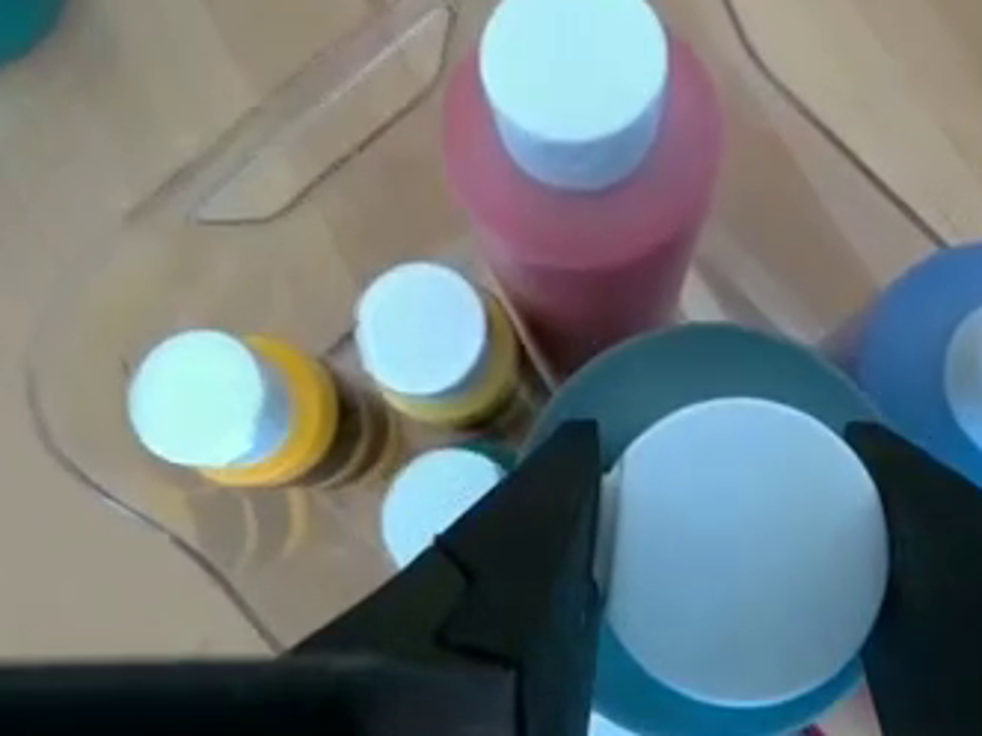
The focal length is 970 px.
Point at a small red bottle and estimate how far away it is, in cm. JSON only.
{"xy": [580, 96], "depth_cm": 13.7}
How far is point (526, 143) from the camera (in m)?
0.141
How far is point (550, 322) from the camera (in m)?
0.201
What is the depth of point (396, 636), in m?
0.061
